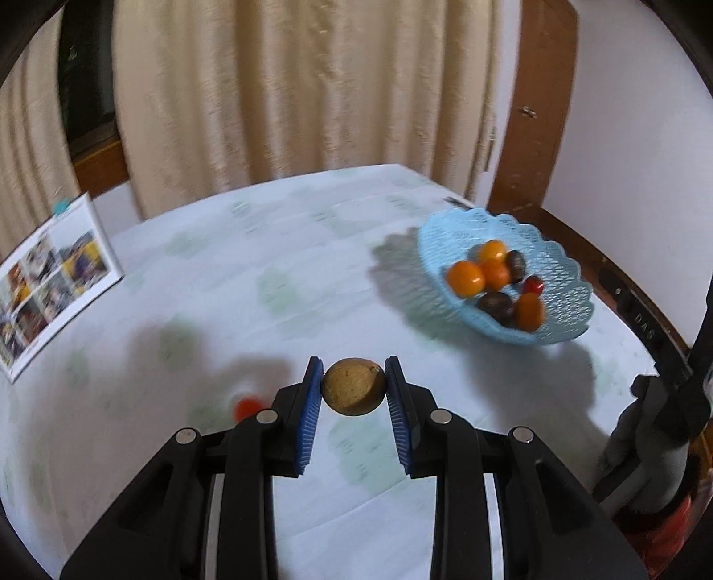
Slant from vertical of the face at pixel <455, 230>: 36°
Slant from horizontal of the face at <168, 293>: 0°
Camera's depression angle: 44°
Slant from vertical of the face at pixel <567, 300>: 41°
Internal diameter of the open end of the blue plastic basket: 202 mm
